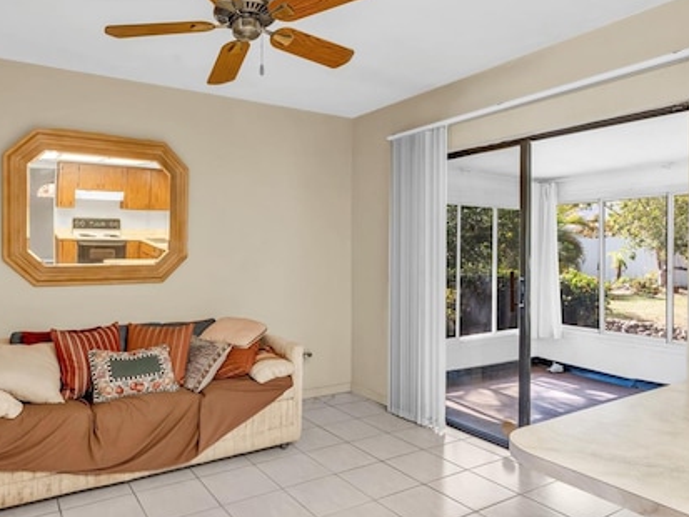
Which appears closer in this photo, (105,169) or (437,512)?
(437,512)

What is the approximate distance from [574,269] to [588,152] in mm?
1331

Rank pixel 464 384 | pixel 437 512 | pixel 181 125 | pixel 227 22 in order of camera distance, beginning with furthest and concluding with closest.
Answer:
1. pixel 464 384
2. pixel 181 125
3. pixel 437 512
4. pixel 227 22

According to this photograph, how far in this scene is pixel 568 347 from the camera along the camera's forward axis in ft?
17.3

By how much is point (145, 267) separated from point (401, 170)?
2.16 m

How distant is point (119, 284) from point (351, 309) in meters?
2.14

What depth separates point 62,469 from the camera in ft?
8.37

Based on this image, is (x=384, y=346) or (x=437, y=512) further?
(x=384, y=346)

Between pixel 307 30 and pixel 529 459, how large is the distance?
2.50 m

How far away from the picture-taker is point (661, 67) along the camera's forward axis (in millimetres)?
2731

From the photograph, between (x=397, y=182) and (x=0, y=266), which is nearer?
(x=0, y=266)

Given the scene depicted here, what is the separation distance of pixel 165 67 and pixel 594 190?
3973mm

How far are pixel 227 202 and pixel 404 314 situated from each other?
171 centimetres

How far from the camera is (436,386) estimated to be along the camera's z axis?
3.91m

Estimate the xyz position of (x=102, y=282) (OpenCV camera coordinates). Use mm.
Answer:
(-1770, 176, 3537)

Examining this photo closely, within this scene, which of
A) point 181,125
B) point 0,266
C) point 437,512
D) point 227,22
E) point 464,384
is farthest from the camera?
point 464,384

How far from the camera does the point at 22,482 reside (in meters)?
2.47

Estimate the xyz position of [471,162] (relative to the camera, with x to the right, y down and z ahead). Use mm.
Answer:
(982, -756, 4121)

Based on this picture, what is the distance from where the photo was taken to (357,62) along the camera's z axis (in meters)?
3.41

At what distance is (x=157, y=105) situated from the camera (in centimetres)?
376

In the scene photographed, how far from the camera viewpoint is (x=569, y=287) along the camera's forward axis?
5182 millimetres

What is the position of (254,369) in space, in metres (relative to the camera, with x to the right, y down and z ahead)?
(-0.61, 0.74, 3.32)

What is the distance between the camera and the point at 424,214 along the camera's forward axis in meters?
3.95
